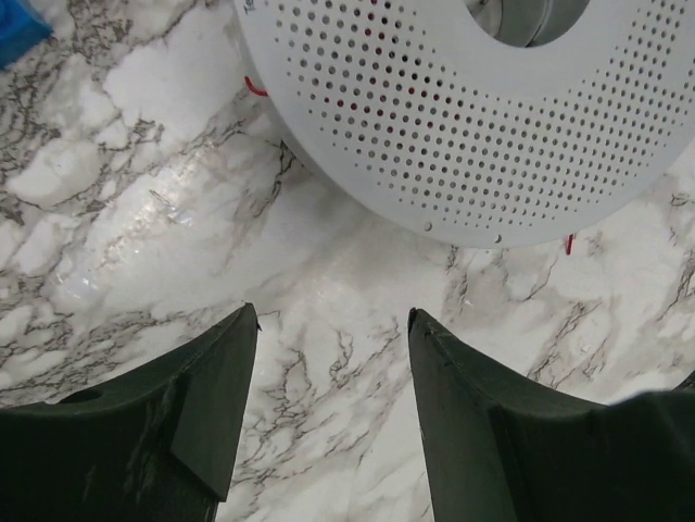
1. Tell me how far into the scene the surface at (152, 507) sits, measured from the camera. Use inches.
2.9 inches
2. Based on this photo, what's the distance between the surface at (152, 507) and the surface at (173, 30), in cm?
18.2 centimetres
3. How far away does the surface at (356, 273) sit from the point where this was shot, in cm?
22.7 centimetres
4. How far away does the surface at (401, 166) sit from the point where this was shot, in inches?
5.8 inches
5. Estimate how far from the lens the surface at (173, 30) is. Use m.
0.180 metres
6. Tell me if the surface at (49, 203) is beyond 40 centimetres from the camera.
no
